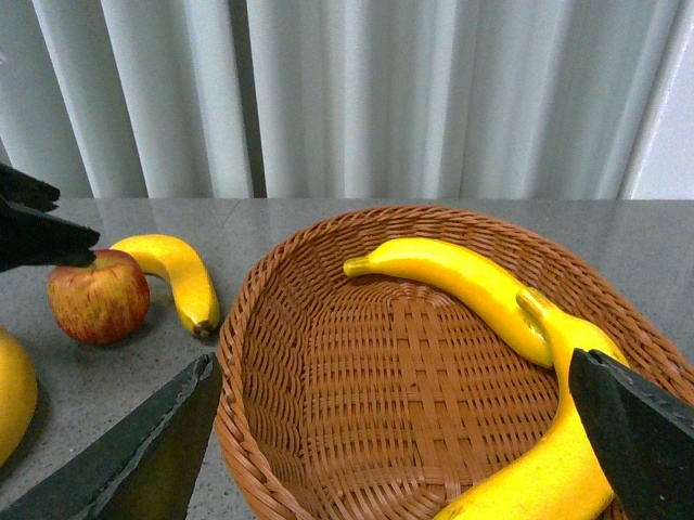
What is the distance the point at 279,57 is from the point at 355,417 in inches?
18.14

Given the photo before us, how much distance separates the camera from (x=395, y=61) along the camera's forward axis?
0.57m

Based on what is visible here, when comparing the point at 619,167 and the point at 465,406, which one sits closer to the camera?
the point at 465,406

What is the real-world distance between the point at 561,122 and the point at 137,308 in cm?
57.4

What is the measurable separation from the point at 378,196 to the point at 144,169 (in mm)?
338

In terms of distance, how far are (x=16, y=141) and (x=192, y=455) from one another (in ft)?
2.27

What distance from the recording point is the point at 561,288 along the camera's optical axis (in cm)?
32.4

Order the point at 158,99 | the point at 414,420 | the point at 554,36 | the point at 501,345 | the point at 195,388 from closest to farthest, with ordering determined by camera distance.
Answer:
1. the point at 195,388
2. the point at 414,420
3. the point at 501,345
4. the point at 554,36
5. the point at 158,99

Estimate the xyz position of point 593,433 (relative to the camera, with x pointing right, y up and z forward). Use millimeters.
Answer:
(53, -37, 93)

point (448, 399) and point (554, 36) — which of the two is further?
point (554, 36)

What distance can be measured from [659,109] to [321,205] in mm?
457

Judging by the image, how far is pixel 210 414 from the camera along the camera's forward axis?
0.307 feet

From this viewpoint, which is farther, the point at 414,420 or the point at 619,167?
the point at 619,167

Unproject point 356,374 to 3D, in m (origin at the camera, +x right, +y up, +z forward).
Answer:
(0.006, -0.074, 0.295)

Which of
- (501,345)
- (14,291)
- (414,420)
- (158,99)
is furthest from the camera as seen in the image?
(158,99)

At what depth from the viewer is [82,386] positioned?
30.3 cm

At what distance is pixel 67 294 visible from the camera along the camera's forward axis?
305mm

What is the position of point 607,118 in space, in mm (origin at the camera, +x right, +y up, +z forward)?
(353, 199, 580)

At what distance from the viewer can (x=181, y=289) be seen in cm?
35.3

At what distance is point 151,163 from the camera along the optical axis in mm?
603

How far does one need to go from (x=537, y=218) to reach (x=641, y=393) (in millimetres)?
524

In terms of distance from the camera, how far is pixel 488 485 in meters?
0.18

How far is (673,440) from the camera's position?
0.07m
